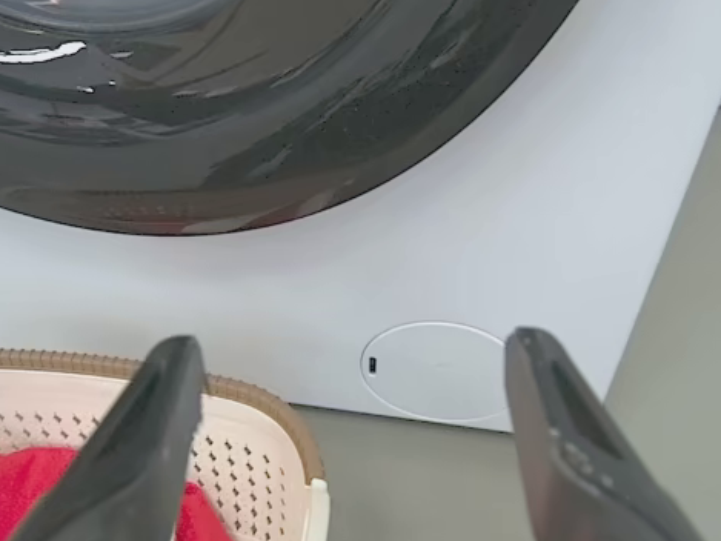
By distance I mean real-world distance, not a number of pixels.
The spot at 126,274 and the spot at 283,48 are 22.8cm apart.
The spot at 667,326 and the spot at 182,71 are 46.7cm apart.
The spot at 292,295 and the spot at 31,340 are 22.3cm apart.
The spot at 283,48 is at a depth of 29.7cm.
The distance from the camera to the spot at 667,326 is 62.3cm.
